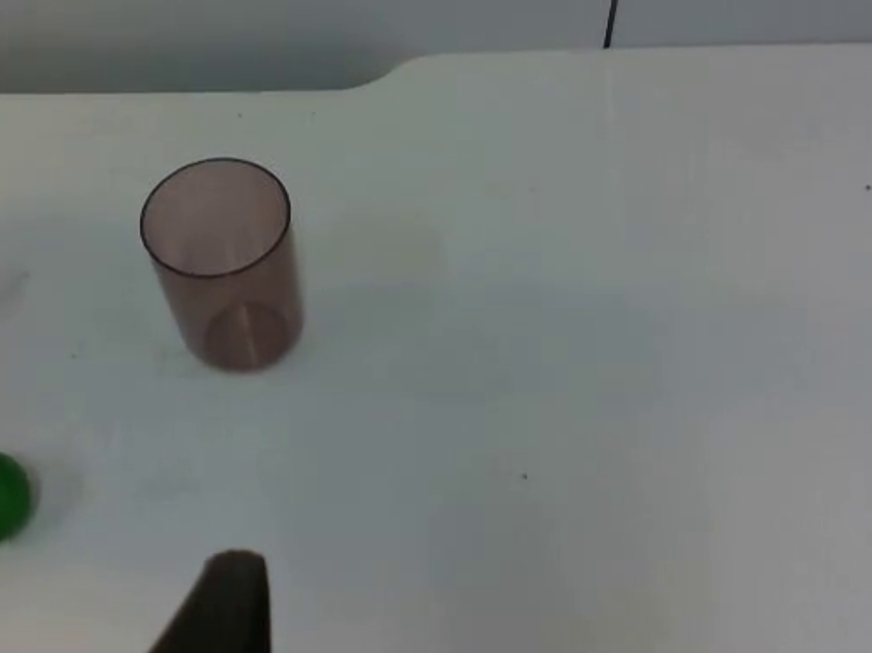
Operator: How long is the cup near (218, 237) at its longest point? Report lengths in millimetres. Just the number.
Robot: 108
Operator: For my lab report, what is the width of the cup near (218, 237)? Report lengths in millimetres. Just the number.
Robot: 63
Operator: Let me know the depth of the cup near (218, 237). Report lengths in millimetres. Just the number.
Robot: 539
